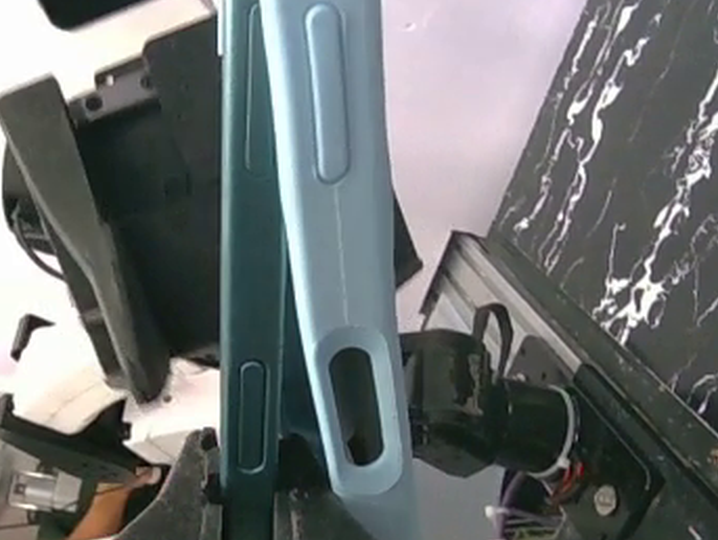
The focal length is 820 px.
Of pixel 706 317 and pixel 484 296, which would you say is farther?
pixel 484 296

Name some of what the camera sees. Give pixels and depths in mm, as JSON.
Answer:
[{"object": "case", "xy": [327, 147], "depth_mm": 90}]

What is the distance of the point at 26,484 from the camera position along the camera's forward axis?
953 mm

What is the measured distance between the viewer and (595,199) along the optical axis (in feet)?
2.106

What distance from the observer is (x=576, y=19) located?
2.571ft

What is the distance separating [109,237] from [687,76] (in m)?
0.466

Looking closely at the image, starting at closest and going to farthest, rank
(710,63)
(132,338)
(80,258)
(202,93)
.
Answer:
(132,338) < (80,258) < (202,93) < (710,63)

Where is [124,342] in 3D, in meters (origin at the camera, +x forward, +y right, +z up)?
(0.197, -0.058, -0.018)

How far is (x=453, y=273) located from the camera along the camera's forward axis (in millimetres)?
852

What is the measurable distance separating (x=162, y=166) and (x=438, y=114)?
1.866 ft

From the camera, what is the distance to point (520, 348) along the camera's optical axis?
676mm

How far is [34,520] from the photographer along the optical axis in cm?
96.2

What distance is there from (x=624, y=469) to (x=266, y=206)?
0.471 metres

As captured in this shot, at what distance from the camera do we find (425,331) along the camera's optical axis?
1.804ft

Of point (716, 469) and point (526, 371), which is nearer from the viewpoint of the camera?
point (716, 469)

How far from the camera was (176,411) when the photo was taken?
56.6 cm

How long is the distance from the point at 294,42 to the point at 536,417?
1.646 feet

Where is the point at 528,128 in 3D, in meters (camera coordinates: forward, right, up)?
(0.788, 0.152, 0.127)
